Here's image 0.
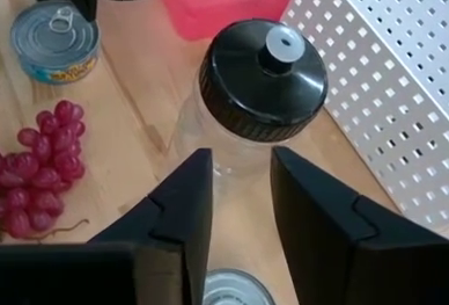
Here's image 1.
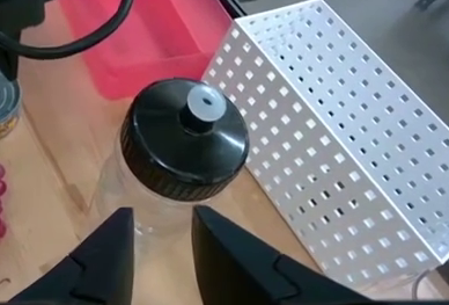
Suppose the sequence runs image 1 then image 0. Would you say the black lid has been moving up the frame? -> yes
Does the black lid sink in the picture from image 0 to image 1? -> yes
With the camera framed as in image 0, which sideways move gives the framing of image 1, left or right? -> right
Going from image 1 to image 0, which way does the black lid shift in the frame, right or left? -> right
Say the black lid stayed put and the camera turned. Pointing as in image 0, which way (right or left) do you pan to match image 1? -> right
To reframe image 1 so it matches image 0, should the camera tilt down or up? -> down
